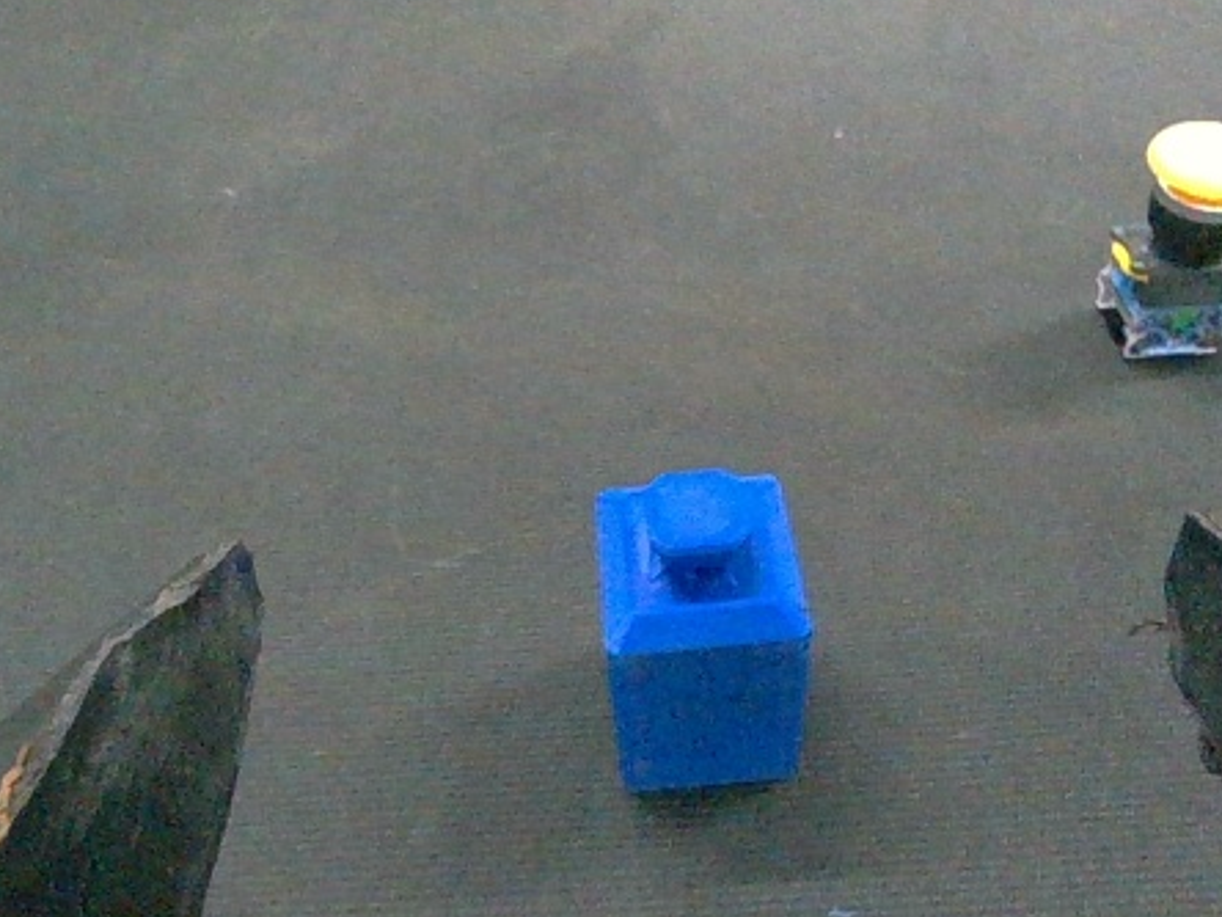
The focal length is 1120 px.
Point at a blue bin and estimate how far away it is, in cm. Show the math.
Pixel: (703, 582)
Edges: (607, 637), (807, 619)
Span in pixels = √((807 − 607)² + (637 − 619)²) = 201 px
Actual span ≈ 4.3 cm
Depth = focal length × actual span / span in pixels = 1120 × 4.3 / 201 = 24.0 cm
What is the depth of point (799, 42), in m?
0.578
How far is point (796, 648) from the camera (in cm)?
24.0
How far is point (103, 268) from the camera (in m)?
0.471
